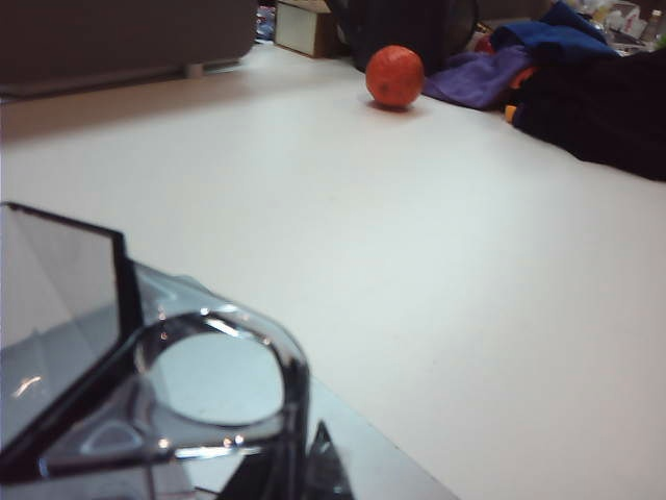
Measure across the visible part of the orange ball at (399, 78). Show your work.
True size ≈ 7.5 cm
Endpoints: (365, 78), (424, 78)
Apparent size = 424 − 365 = 59 px
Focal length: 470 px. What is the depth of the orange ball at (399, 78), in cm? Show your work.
Depth = focal length × true size ÷ apparent size = 470 × 7.5 ÷ 59 = 59.7 cm
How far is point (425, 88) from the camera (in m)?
0.72
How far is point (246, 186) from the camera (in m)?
0.40
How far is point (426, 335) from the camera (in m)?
0.28
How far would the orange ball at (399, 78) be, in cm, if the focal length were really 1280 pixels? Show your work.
Depth = focal length × true size ÷ apparent size = 1280 × 7.5 ÷ 59 = 162.7 cm
